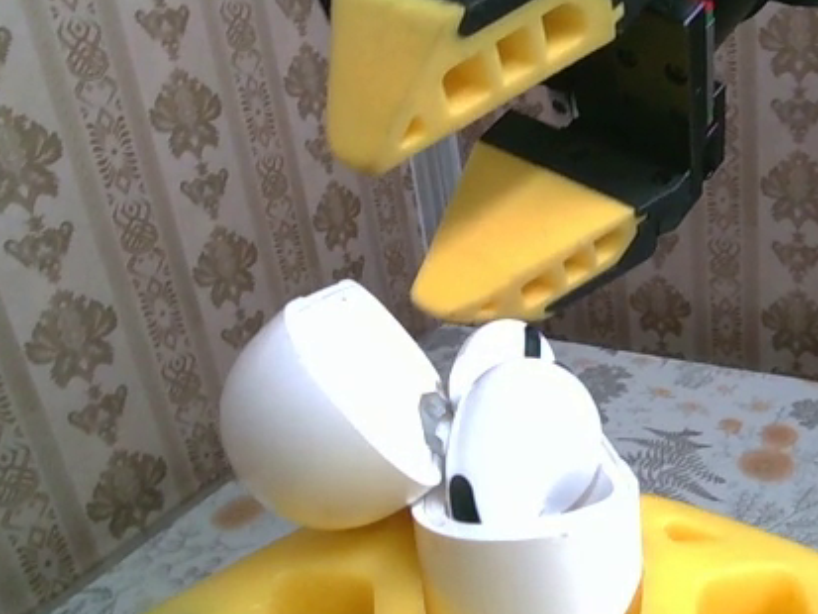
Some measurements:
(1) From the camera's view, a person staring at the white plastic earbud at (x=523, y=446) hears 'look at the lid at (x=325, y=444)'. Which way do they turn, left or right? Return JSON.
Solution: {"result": "left"}
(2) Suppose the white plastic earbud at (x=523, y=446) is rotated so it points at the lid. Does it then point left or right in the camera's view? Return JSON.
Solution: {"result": "left"}
